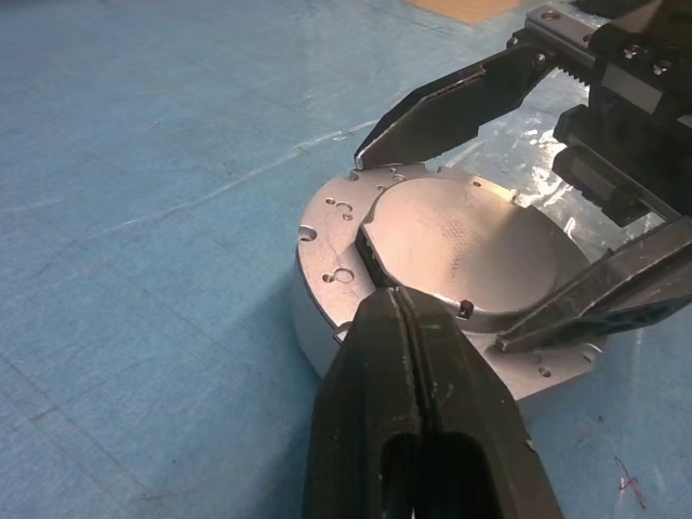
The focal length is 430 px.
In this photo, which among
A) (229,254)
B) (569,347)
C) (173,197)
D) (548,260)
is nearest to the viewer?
(569,347)

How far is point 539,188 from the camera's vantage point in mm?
229

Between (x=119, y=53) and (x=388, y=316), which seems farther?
(x=119, y=53)

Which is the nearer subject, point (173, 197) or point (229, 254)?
point (229, 254)

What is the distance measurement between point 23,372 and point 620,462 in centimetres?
17.2

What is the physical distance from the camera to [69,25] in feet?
0.999

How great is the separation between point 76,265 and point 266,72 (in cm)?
19.6

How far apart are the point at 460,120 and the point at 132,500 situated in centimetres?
14.5

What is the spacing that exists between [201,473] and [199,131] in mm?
175

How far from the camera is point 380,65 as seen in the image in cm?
32.4

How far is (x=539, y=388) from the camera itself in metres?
0.097

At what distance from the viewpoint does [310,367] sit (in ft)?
0.429

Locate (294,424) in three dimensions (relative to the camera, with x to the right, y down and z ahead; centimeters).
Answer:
(-1.5, 4.3, 11.7)

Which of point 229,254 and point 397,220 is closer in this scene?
point 397,220

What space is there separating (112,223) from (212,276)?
0.165 ft

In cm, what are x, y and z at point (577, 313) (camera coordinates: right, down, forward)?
(5.2, 1.0, 9.5)

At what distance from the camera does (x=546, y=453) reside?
12.1 cm

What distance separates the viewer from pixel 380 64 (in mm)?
326

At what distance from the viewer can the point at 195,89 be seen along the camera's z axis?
25.6cm

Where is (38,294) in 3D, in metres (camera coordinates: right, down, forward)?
(-0.101, 0.008, 0.137)

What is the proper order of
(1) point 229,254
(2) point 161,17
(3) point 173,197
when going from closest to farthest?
(1) point 229,254 → (3) point 173,197 → (2) point 161,17

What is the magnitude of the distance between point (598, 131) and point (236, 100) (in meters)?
0.195

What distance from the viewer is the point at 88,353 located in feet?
0.406
